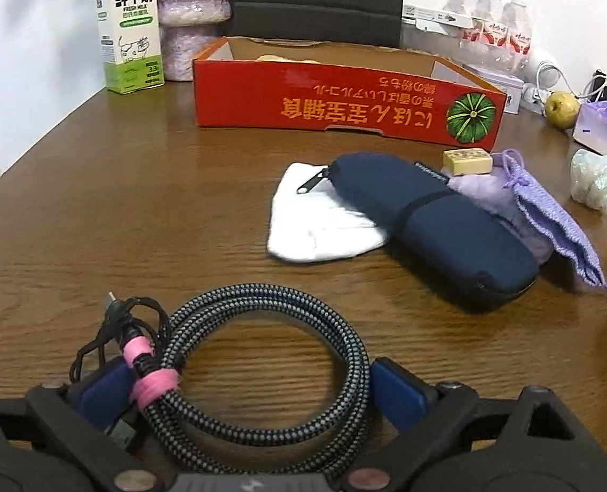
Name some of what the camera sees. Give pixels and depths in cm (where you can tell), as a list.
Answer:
- red cardboard box (348, 98): 37.1 cm
- milk carton (129, 20): 45.3 cm
- cable (255, 381)

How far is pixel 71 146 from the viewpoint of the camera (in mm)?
345

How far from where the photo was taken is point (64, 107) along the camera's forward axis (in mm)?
655

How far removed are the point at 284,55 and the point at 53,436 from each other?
580 mm

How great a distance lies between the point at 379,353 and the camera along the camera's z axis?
0.173 m

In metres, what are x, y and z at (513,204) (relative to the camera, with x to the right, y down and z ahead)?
(0.129, -0.026, 0.219)

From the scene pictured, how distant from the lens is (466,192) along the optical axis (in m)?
0.247

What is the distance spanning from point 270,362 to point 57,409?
100 millimetres

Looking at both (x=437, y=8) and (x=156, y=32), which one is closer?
(x=156, y=32)

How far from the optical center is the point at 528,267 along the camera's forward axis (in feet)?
0.641

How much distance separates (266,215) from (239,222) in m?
0.019

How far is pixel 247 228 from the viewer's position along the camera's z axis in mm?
243

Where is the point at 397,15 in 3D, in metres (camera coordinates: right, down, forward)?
(0.154, -0.353, 0.526)

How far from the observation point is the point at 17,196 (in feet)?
0.863

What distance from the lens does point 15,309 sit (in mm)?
168

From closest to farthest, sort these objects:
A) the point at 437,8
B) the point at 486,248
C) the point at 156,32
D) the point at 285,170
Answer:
1. the point at 486,248
2. the point at 285,170
3. the point at 156,32
4. the point at 437,8

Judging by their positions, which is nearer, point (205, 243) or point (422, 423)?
point (422, 423)

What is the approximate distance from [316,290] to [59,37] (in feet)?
2.365
